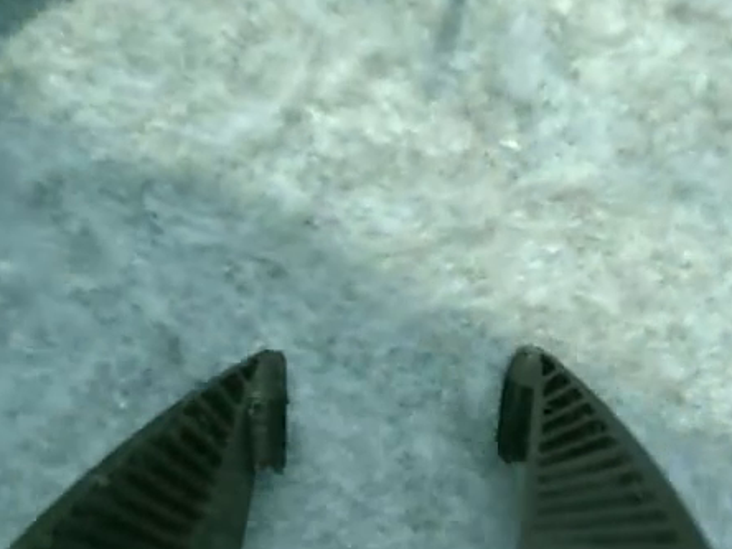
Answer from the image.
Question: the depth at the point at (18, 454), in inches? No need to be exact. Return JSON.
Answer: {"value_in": 5}

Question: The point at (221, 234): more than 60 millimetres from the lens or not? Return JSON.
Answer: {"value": true}

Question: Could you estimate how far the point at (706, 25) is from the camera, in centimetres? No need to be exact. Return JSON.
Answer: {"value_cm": 12}

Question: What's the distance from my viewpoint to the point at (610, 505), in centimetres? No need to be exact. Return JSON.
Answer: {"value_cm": 9}

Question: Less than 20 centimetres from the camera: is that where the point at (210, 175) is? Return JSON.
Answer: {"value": true}

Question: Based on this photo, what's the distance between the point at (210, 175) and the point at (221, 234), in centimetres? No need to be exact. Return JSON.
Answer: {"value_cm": 1}

